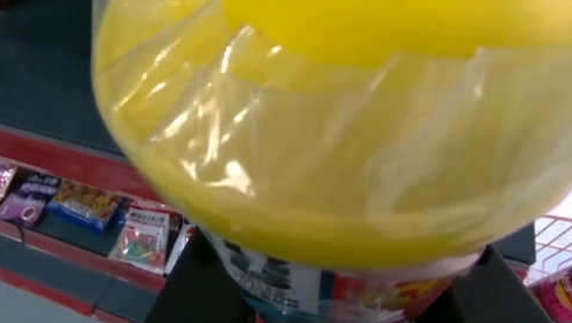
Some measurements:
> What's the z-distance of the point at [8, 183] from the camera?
91.2 centimeters.
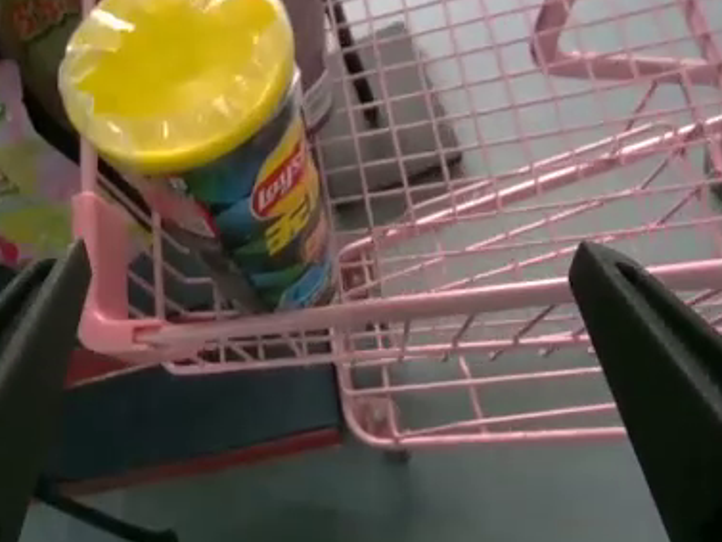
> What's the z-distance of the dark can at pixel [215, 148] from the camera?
16.9 centimeters.
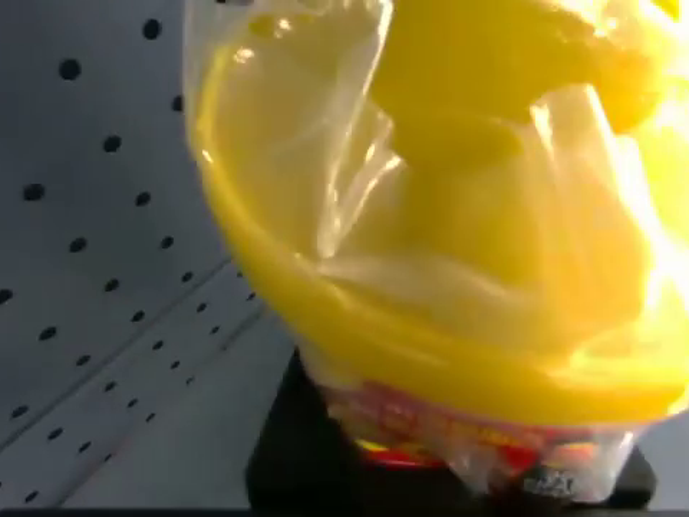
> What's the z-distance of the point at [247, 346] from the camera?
25.8 centimeters.
